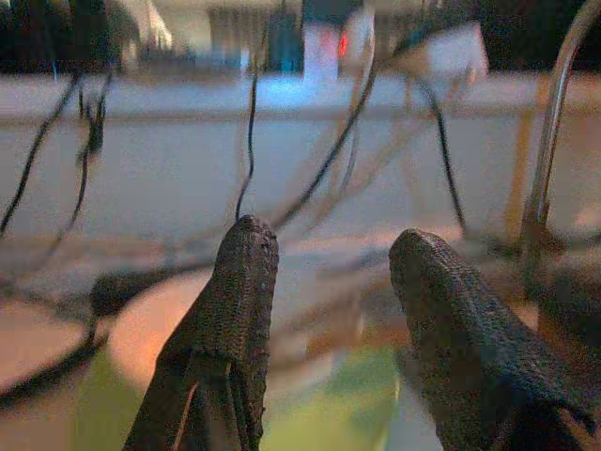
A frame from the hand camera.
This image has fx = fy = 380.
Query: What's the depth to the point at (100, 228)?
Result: approximately 41.5 centimetres
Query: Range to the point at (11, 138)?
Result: approximately 37.1 centimetres
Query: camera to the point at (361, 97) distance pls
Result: approximately 41.7 centimetres
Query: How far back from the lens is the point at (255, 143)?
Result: approximately 41.5 centimetres
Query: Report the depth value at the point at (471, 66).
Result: approximately 41.8 centimetres
